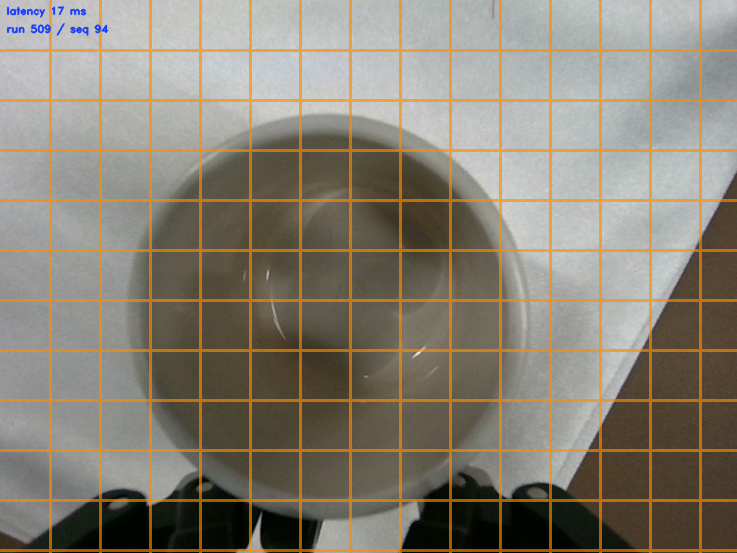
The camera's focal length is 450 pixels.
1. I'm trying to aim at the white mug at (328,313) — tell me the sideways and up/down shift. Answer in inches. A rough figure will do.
You'd go 0 in left and 2 in up.
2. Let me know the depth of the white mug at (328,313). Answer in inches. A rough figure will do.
It's about 7 in away.
